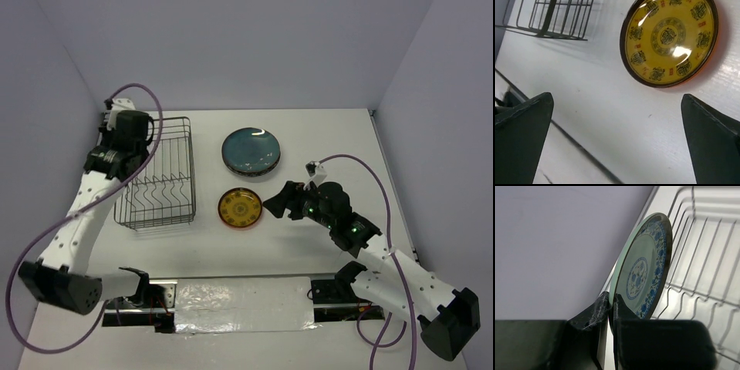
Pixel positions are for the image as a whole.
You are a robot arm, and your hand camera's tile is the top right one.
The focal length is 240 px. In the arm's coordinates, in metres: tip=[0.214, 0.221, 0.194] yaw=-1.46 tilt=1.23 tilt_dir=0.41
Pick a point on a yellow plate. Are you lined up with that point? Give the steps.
Yellow plate: pixel (671, 33)
Spot straight below the gripper: (717, 113)
Gap right in the image ≈ -0.048 m
Gap up in the image ≈ 0.108 m
Image right, in the arm's axes = (cos(yaw), sin(yaw)) = (cos(-1.46), sin(-1.46)) = (0.111, -0.994)
Image up, in the arm's axes = (-sin(yaw), cos(yaw)) = (0.994, 0.111)
Move = gap right * image right + gap up * image up = -0.048 * (0.111, -0.994) + 0.108 * (0.994, 0.111) = (0.102, 0.060) m
Target = tip + move = (0.214, 0.221) + (0.102, 0.060) = (0.316, 0.281) m
Distance to move = sqrt(0.102^2 + 0.060^2) = 0.118 m
Lined up (within 0.02 m)? 0.118 >= 0.02, so no
